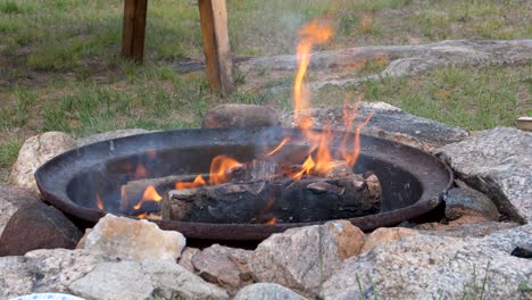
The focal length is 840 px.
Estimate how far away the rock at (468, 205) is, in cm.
323.6
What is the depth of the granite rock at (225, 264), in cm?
271.9
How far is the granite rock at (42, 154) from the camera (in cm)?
384.4
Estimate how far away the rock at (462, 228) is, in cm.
307.6
